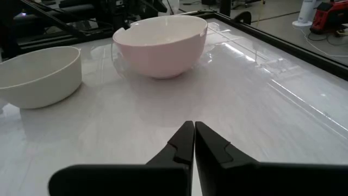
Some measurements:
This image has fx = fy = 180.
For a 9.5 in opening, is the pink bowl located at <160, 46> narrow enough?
Yes.
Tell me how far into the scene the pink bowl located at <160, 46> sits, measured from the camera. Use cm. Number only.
28.8
